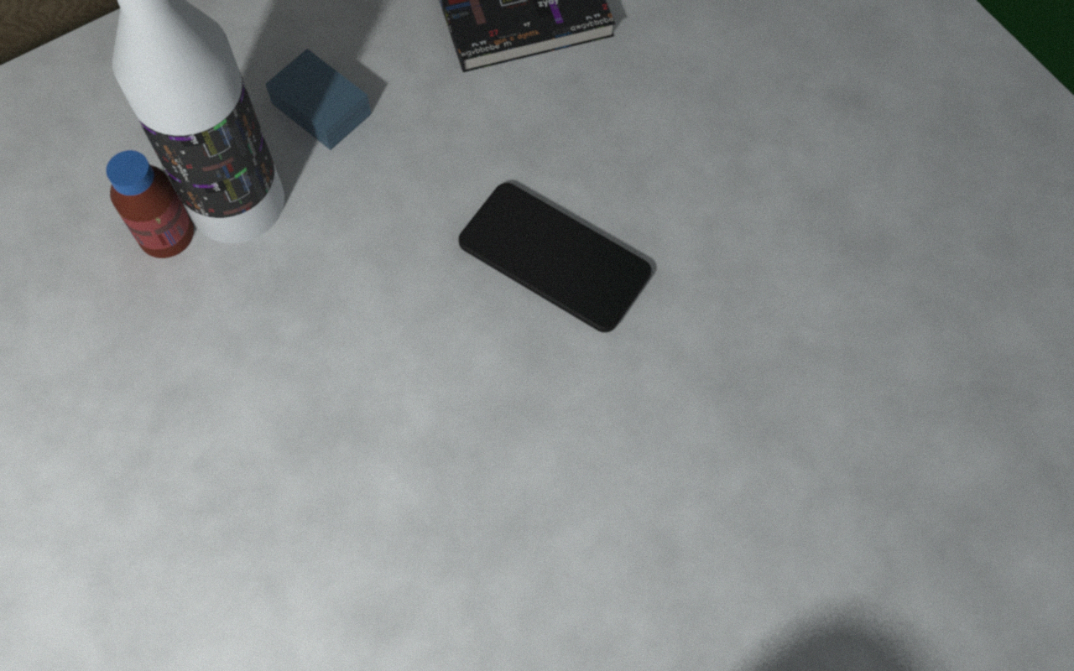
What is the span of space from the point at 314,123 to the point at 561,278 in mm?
236

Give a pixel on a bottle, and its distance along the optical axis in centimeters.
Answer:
(148,205), 84.0 centimeters

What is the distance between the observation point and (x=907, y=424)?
851 mm

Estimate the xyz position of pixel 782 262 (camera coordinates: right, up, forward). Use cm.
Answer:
(19.2, 5.7, 90.5)

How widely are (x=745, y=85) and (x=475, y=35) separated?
0.758ft

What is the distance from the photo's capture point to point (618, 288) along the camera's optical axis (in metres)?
0.89

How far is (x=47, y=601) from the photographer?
2.607ft

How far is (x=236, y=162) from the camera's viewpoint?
0.82 meters

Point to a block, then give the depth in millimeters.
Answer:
[319, 99], 932 millimeters

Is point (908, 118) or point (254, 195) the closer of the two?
point (254, 195)

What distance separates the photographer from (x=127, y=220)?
852mm

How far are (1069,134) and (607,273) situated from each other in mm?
408

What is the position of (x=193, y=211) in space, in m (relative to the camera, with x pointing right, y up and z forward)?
(-0.260, 0.094, 0.876)

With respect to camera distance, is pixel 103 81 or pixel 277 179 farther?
pixel 103 81

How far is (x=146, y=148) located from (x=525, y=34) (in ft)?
1.07

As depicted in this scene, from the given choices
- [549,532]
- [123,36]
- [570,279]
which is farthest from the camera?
[570,279]

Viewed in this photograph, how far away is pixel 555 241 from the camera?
902mm

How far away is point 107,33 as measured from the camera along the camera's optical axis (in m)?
0.99

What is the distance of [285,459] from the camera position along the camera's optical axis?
2.747 feet
